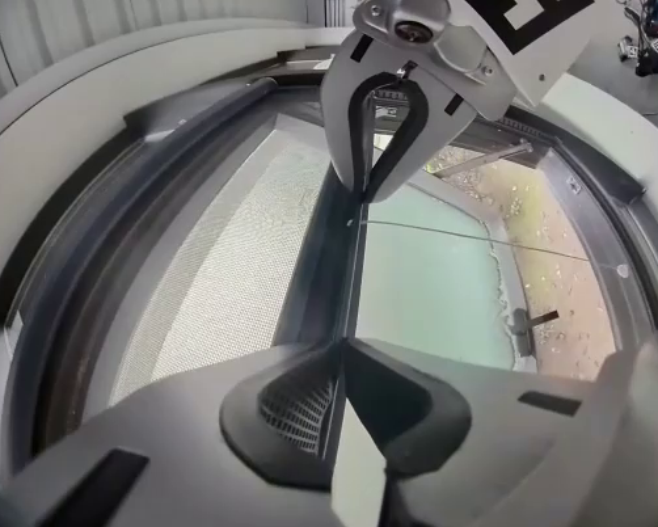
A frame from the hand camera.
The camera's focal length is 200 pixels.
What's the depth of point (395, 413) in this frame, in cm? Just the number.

6.7

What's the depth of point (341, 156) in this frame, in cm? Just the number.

12.5

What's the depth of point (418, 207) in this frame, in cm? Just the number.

48.2

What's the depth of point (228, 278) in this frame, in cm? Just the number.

27.4

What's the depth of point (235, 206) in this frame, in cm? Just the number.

32.4

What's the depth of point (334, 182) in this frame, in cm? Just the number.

14.8

